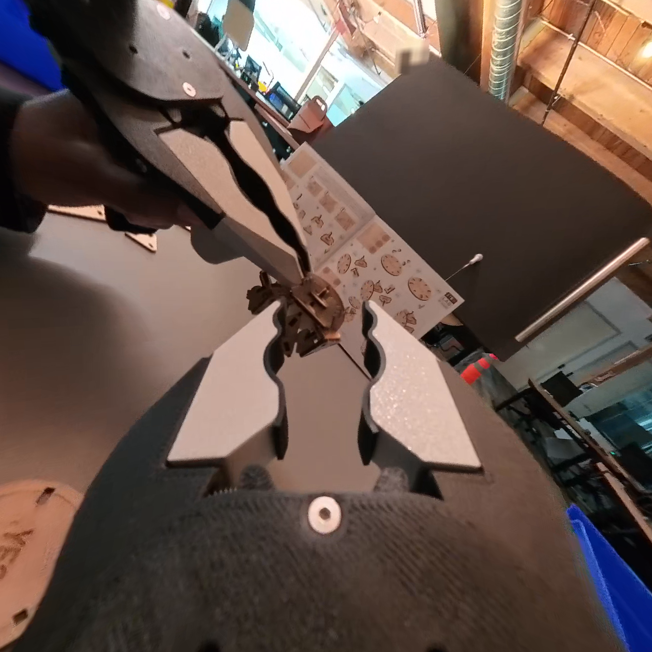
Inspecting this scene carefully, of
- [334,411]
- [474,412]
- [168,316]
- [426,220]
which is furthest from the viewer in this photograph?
[426,220]

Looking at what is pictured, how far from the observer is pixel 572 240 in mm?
380

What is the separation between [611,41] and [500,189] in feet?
14.873

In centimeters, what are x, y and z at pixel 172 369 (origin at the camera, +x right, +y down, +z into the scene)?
(-11.3, 3.2, 20.1)

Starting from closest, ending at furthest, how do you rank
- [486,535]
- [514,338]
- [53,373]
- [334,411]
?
[486,535], [53,373], [334,411], [514,338]

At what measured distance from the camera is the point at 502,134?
1.390 ft

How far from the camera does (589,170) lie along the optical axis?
0.391 metres

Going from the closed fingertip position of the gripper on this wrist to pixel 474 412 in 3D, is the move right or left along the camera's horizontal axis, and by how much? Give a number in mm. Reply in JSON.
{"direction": "right", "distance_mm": 40}

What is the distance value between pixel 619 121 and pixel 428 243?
462.2cm

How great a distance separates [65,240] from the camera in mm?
213

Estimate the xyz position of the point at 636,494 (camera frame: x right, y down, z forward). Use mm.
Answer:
(1958, 1065, 1724)

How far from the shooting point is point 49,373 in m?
0.150

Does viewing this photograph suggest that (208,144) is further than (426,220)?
No

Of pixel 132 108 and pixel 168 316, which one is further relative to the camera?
pixel 168 316

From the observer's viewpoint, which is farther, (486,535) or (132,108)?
(132,108)

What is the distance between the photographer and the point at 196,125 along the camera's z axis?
14.9 cm

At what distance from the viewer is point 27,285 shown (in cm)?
17.3

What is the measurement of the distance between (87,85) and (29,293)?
0.135 m

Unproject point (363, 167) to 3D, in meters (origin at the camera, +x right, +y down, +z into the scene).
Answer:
(0.063, -0.264, 0.456)

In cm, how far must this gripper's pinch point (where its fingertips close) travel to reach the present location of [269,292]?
3.7

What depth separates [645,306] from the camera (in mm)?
4735

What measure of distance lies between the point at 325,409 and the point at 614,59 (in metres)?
5.040

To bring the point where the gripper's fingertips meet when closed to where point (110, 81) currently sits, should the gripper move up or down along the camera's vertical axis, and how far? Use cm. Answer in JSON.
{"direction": "up", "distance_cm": 8.4}

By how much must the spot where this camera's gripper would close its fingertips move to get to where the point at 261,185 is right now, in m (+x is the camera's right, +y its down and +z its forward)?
(-0.037, -0.067, 0.007)

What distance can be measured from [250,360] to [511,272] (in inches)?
16.62

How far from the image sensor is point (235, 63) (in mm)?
2443

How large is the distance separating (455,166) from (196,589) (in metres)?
0.532
